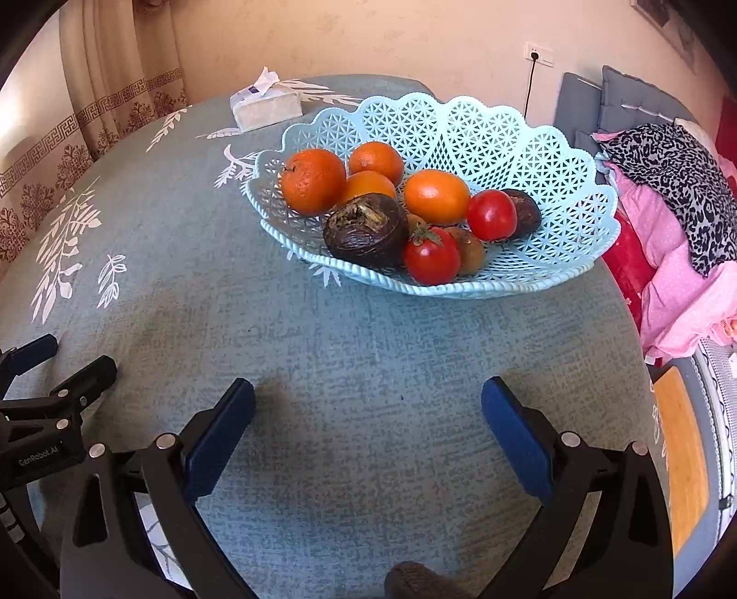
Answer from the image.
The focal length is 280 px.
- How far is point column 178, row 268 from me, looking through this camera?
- About 165 millimetres
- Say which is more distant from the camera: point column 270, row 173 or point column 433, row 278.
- Point column 270, row 173
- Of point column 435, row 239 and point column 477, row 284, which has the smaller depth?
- Point column 477, row 284
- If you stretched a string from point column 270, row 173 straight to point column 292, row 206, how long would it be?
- About 30 millimetres
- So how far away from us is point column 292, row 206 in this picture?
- About 145 millimetres
